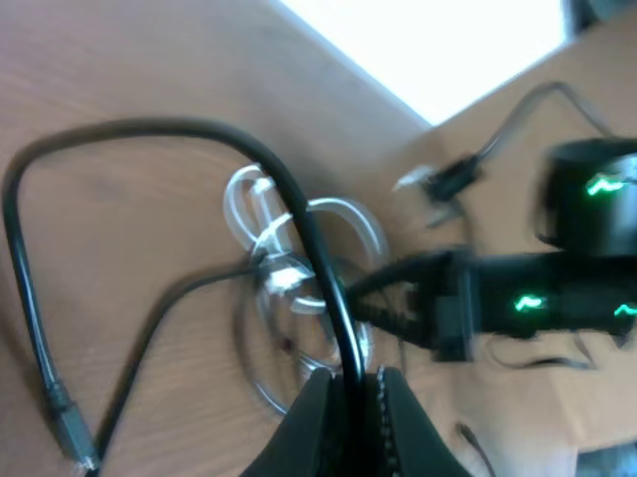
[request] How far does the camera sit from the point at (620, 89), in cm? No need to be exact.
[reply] Estimated at 85 cm.
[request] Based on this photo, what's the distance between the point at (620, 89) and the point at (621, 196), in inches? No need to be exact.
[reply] 33 in or so.
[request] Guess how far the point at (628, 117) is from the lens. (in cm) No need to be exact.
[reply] 84 cm, roughly.
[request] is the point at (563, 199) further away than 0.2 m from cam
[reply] yes
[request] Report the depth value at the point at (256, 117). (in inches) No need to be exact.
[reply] It's about 16 in away.
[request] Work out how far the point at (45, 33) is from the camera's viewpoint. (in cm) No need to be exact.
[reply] Depth: 26 cm.
